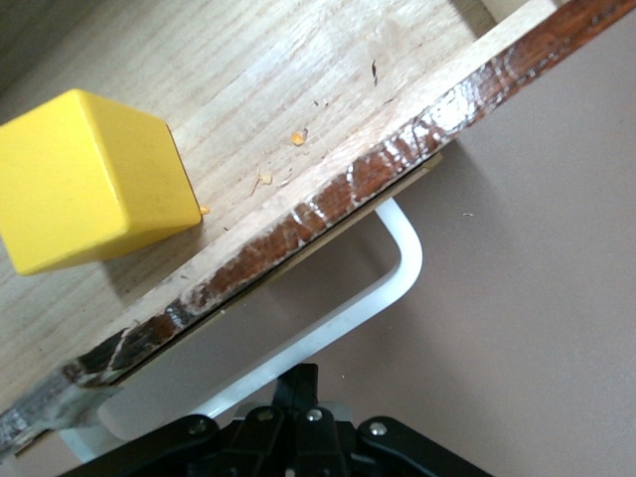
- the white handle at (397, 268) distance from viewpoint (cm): 13.1
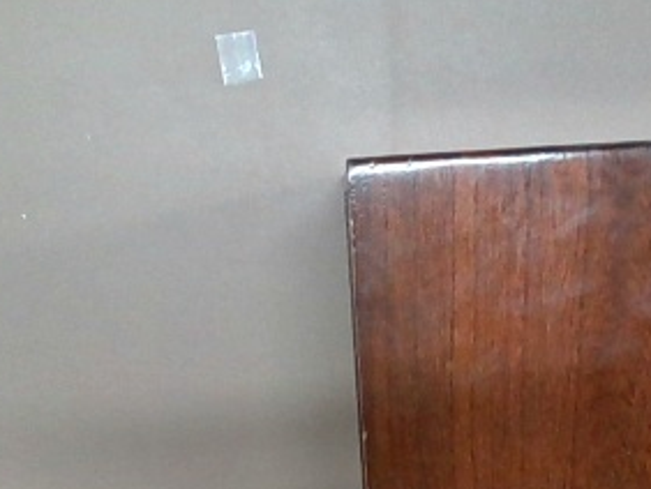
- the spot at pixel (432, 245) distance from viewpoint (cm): 36.1
